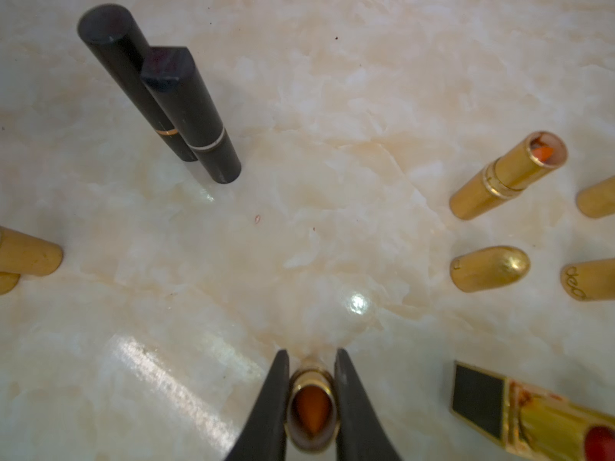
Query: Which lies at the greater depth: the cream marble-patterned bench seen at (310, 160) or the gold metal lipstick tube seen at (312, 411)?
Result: The cream marble-patterned bench, I'd say.
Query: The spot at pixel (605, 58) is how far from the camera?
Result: Roughly 7.5 inches from the viewpoint.
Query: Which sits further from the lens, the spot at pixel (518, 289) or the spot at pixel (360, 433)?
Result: My answer is the spot at pixel (518, 289).
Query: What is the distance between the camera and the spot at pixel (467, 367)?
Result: That's 4.9 inches.
